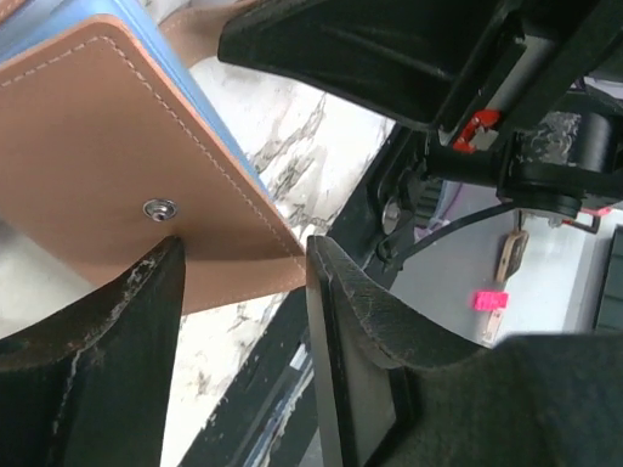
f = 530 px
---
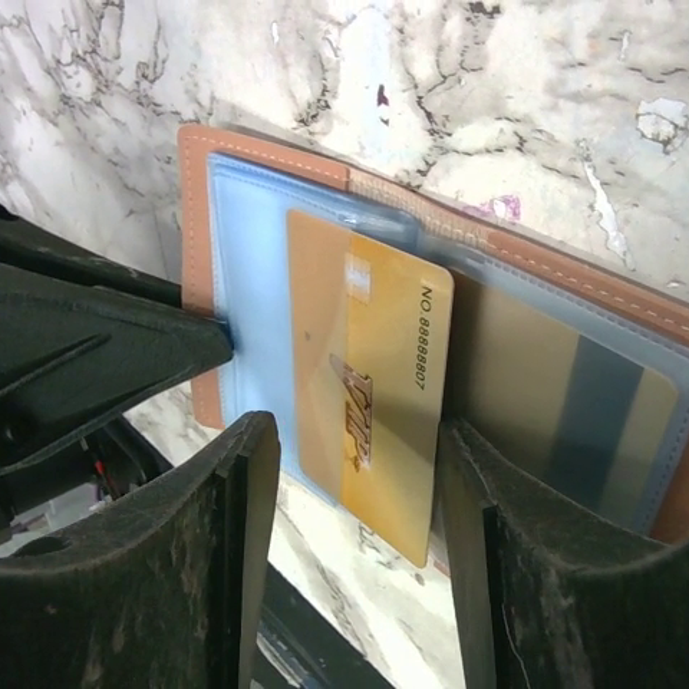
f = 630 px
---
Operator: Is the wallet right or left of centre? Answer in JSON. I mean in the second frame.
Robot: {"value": "right"}
